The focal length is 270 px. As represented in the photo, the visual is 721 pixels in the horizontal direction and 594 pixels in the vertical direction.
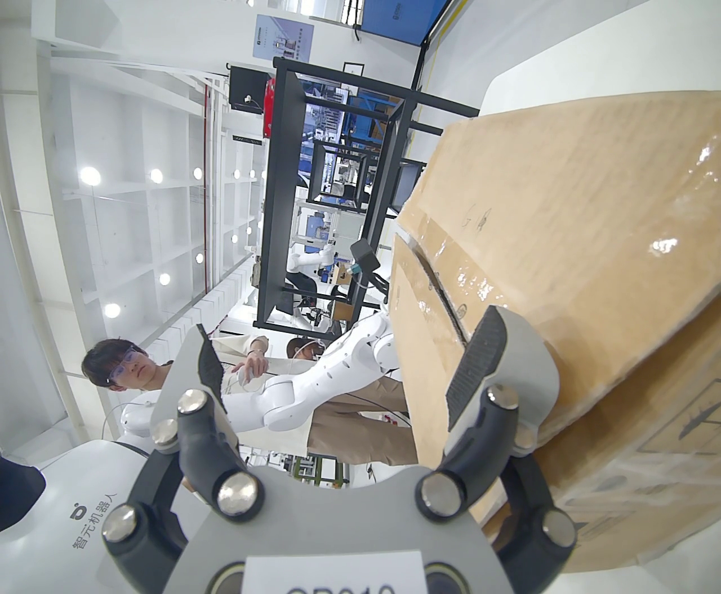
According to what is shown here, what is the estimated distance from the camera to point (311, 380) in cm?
59.8

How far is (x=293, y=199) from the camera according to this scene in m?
0.963

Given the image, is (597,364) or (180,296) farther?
(180,296)

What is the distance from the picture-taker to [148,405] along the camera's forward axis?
0.546m

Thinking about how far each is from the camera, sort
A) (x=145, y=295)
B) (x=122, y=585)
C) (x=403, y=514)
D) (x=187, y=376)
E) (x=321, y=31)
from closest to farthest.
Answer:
(x=403, y=514)
(x=187, y=376)
(x=122, y=585)
(x=321, y=31)
(x=145, y=295)

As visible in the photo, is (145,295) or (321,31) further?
(145,295)

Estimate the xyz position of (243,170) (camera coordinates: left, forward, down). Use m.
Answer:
(2.416, 5.791, -2.781)

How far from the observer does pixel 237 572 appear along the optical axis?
0.167 ft

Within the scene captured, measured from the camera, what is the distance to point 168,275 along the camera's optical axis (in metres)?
5.207

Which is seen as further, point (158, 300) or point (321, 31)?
point (158, 300)

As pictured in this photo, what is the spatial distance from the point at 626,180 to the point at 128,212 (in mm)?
5821

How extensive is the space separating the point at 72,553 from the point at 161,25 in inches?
193.37

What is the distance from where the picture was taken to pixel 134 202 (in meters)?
4.370

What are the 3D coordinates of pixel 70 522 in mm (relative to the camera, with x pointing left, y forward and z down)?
(369, 317, 288)

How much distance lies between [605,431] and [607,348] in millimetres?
32

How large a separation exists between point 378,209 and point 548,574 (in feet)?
2.702

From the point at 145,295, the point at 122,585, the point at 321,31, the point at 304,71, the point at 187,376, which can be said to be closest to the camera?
the point at 187,376

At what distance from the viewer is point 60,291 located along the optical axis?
324.0 centimetres

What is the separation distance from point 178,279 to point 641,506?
6567 millimetres

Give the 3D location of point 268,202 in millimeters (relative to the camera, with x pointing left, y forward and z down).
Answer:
(241, 758, -271)

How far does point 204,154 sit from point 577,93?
661.6 cm

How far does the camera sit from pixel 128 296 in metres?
4.451

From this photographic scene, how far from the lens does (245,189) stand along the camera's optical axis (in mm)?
5960
